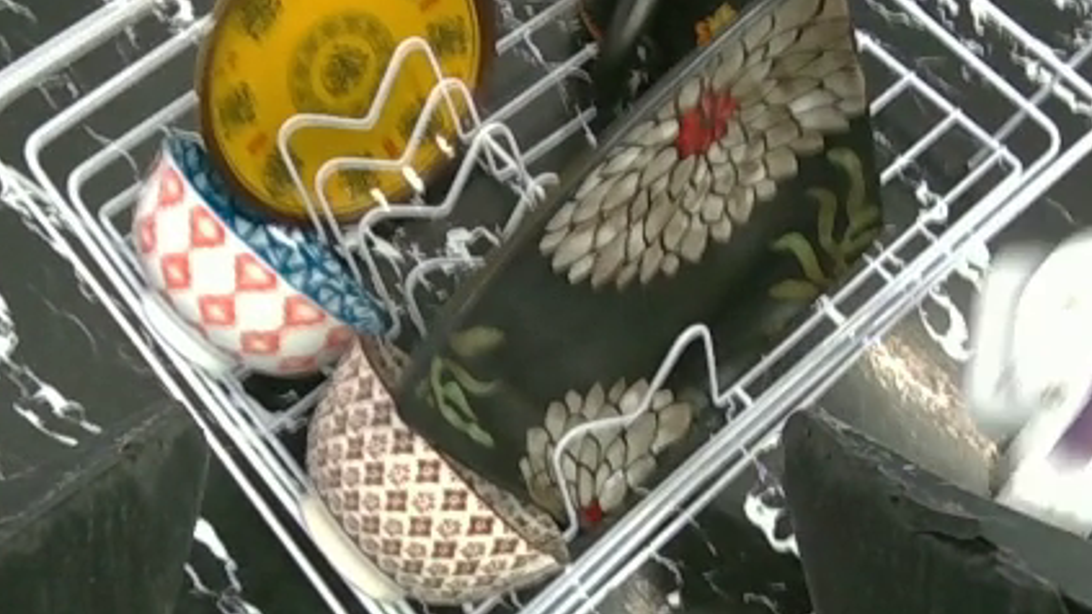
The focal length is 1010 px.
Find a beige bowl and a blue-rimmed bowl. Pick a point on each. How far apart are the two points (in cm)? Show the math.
Beige bowl: at (447, 537), depth ≈ 33.1 cm
Blue-rimmed bowl: at (277, 305), depth ≈ 36.7 cm
Gap across the image ≈ 10.0 cm
Depth gap = 36.7 − 33.1 = 3.6 cm
Straight-line distance = √(gap across the image² + depth gap²) = √(10.0² + 3.6²) = 10.6 cm
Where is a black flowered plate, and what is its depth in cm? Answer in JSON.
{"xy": [724, 205], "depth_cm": 38.4}
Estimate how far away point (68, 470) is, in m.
0.11
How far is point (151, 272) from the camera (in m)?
0.38
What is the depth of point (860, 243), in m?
0.44
